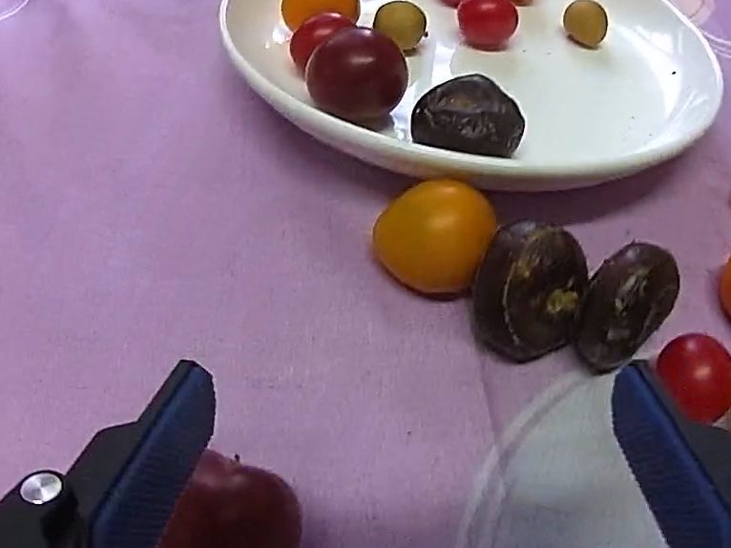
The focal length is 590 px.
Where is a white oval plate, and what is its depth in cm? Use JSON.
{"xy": [649, 103], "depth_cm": 27.9}
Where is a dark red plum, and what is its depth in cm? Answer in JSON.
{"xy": [228, 527], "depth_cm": 11.7}
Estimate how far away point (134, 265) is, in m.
0.194
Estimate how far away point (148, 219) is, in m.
0.209
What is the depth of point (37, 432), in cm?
14.6
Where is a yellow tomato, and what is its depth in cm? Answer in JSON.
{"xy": [435, 235], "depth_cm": 18.2}
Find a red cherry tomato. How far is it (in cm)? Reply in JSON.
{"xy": [696, 377], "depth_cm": 15.9}
